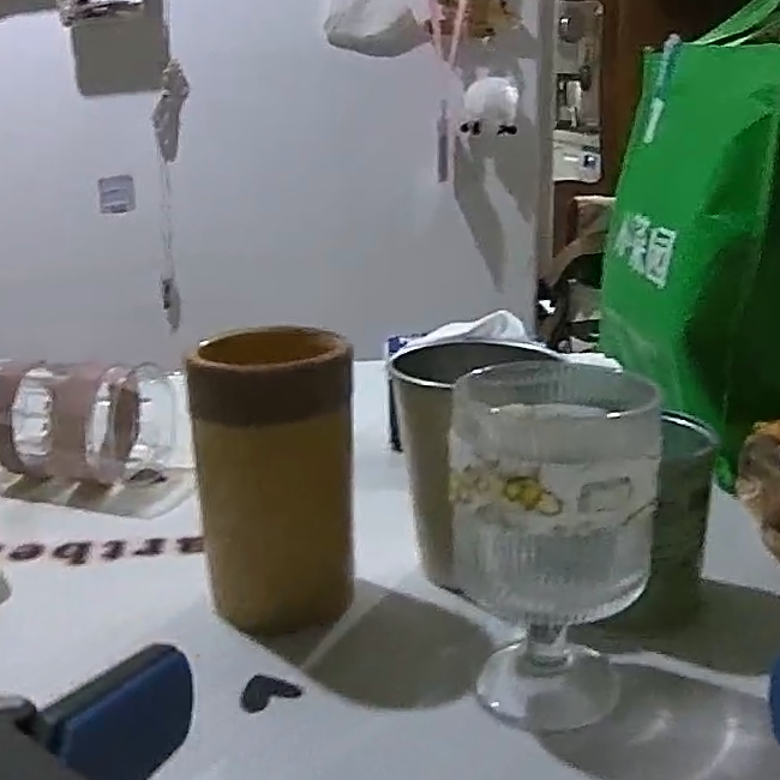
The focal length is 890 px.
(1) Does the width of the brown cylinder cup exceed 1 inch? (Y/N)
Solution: Y.
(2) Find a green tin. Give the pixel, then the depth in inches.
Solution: column 681, row 523, 15 inches
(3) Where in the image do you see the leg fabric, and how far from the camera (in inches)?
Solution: Not in the image.
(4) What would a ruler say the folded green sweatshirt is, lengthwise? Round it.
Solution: Not found.
